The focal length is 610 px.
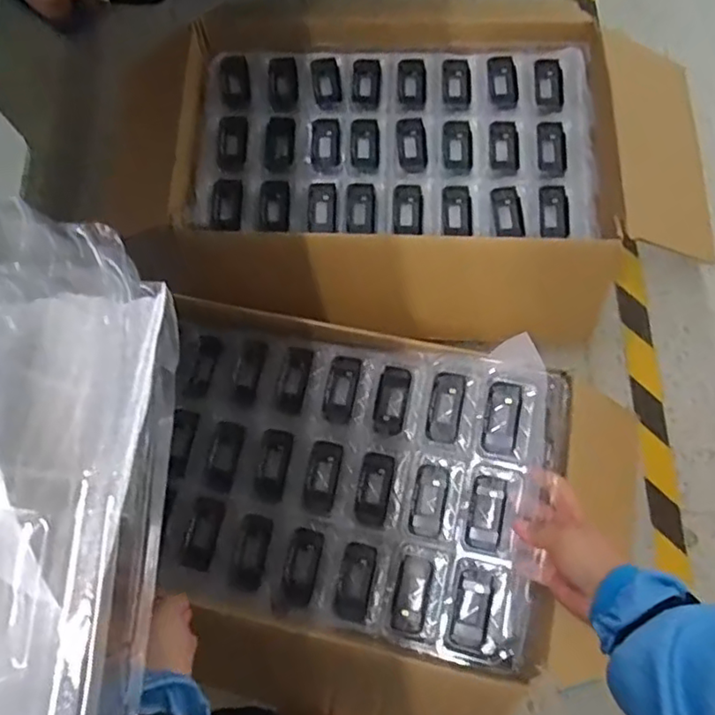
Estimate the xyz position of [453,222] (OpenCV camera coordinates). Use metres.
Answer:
(0.120, -0.169, 0.764)

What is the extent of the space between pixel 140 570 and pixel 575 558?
45.3 cm

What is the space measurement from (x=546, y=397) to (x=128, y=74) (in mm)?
959

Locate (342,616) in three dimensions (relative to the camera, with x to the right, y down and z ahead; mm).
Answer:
(-16, 263, 620)

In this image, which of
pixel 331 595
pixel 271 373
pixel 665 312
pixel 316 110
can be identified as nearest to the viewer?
pixel 331 595

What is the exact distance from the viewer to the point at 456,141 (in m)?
0.79

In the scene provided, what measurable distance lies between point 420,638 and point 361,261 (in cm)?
42.1

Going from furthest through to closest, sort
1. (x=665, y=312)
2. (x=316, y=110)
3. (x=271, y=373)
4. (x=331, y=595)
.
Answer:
1. (x=665, y=312)
2. (x=316, y=110)
3. (x=271, y=373)
4. (x=331, y=595)

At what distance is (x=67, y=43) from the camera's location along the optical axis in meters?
1.07

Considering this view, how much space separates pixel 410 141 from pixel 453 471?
1.410 ft

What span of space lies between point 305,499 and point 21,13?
989mm

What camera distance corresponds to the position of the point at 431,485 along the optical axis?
2.088 feet

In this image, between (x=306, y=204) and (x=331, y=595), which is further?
(x=306, y=204)

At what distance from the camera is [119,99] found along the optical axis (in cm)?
111.1

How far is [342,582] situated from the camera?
2.079 ft

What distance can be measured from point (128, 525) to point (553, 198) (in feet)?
2.38

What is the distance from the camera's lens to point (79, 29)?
3.506 ft

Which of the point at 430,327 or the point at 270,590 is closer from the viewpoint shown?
the point at 270,590

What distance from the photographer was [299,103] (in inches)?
31.59

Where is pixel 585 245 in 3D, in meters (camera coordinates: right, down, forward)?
(0.268, -0.131, 0.717)

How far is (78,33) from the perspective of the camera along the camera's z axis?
107.1 centimetres

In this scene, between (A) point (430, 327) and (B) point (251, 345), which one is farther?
(A) point (430, 327)

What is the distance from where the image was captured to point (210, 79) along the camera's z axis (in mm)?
824
